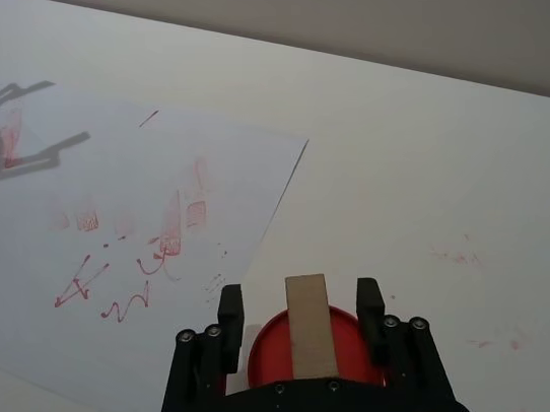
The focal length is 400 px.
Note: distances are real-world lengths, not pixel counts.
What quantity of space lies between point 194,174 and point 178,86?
3.84 inches

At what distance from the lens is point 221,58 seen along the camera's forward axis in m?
0.353

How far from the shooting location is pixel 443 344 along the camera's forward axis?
207 millimetres

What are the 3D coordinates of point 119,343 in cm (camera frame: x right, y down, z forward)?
(-8.1, 7.1, 21.2)

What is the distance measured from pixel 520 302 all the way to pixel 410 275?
6.1 cm

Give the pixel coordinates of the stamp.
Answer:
(310, 324)

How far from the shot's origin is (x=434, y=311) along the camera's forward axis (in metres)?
0.216

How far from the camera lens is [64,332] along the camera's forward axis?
0.217 metres

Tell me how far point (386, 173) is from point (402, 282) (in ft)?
0.267

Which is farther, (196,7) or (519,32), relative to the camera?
(196,7)

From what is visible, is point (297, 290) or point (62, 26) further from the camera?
point (62, 26)

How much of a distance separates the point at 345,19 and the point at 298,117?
111mm

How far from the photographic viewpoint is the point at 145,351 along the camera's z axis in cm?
20.9

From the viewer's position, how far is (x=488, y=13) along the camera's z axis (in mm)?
299

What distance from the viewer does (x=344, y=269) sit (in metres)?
0.232

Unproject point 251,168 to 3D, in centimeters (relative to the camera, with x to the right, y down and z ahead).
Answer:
(-1.6, -2.6, 27.9)

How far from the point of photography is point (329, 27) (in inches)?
13.95
